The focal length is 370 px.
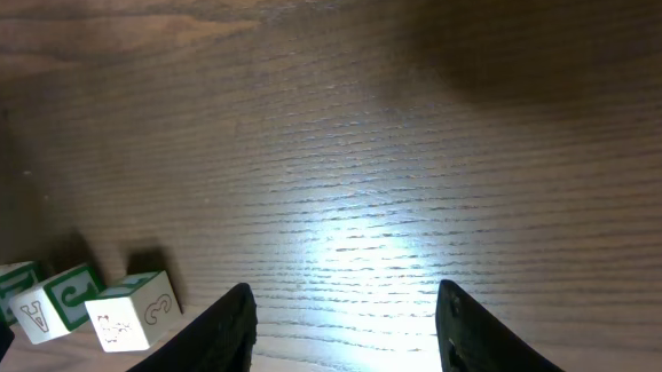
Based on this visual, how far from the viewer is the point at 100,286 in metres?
0.224

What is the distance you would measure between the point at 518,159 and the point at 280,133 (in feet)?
0.345

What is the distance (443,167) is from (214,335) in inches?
4.72

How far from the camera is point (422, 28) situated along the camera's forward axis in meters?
0.148

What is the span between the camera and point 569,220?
0.505 ft

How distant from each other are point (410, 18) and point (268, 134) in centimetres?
8.1

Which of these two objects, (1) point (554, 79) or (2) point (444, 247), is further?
(2) point (444, 247)

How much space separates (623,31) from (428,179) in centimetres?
9.0

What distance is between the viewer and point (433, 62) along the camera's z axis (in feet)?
0.493

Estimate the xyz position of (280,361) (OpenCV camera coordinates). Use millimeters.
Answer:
(-28, 98, 210)

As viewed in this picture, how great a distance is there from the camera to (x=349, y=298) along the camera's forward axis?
0.620 ft

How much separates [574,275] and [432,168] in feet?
0.253

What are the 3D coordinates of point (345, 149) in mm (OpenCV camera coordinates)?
(7, -17, 169)

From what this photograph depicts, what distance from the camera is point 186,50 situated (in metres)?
0.175

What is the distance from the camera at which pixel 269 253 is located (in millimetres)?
193

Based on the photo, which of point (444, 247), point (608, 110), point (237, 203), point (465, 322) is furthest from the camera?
point (237, 203)

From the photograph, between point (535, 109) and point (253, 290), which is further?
point (253, 290)

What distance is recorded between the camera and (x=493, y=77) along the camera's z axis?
146 millimetres

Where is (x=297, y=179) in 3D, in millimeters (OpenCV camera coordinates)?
(-16, -3, 179)

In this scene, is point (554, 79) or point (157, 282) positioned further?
point (157, 282)

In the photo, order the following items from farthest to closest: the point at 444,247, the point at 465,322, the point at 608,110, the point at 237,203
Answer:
the point at 237,203 > the point at 444,247 > the point at 608,110 > the point at 465,322

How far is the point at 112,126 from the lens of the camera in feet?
0.644

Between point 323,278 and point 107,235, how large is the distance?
0.426ft
